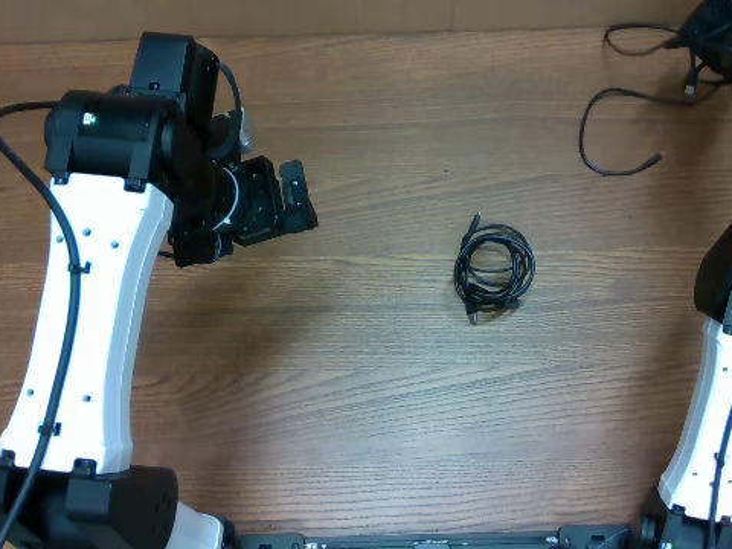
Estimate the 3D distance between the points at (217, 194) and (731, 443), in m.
0.524
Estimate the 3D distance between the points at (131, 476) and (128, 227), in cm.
14.9
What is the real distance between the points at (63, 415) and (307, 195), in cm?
28.6
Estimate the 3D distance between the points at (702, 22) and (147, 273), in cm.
74.0
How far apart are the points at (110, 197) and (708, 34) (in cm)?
74.2
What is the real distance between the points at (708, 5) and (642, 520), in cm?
60.8
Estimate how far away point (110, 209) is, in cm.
42.4
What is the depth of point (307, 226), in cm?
61.0
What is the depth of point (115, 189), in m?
0.426
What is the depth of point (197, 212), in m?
0.562
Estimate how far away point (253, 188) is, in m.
0.604
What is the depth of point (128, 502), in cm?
41.1
